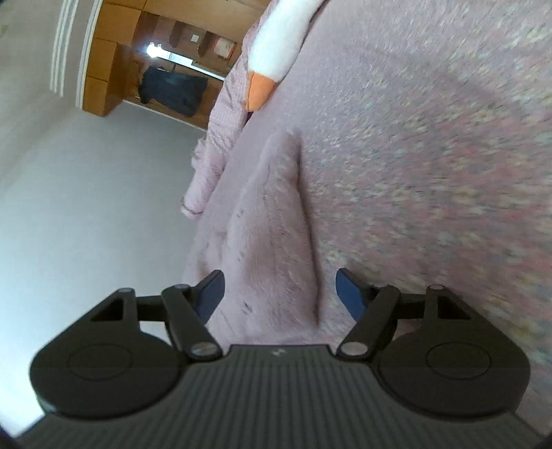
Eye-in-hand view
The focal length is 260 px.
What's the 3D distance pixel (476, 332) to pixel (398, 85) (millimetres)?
166 mm
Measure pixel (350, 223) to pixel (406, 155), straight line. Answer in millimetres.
56 mm
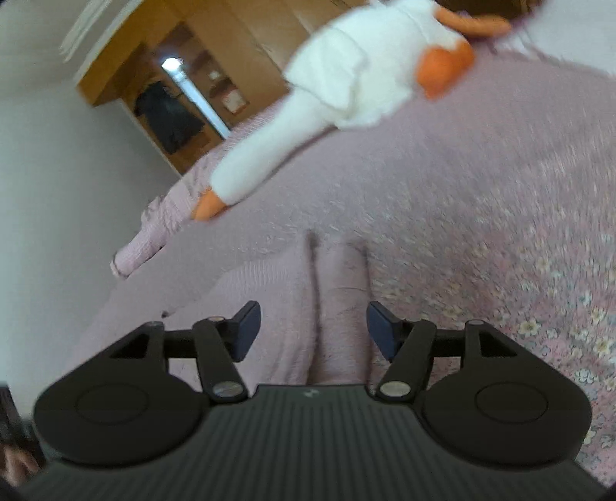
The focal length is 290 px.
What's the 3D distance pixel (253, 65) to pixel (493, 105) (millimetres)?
2654 mm
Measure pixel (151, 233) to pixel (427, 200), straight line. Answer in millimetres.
1054 mm
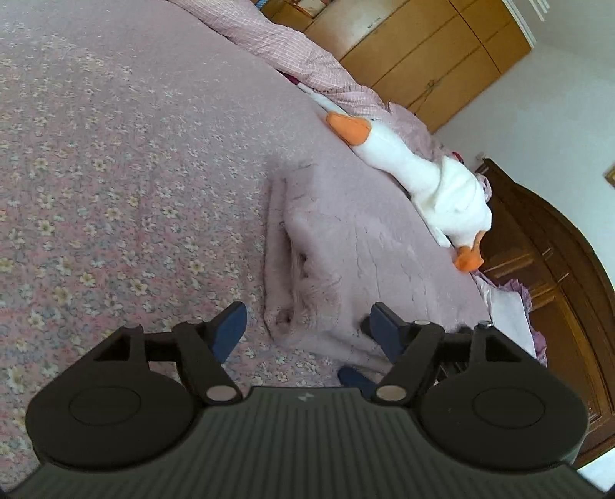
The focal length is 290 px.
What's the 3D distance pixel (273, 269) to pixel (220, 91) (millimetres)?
322 mm
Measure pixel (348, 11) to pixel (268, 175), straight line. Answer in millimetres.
2693 mm
